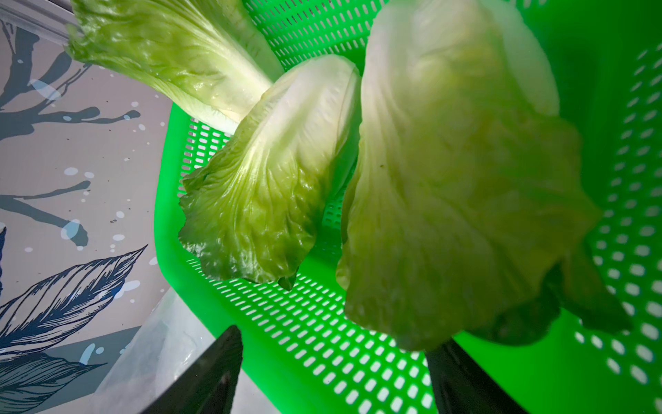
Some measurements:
How long do you think the cabbage at <253, 201> is?
16.6 cm

Does the cabbage at <253, 201> have a width larger than 11 cm? Reply YES or NO.
NO

quick check: the green basket or the cabbage at <253, 201> closer to cam?
the green basket

Taking depth into account, what's the distance between the green basket at <322, 365> and the cabbage at <253, 201>?
10.5 cm

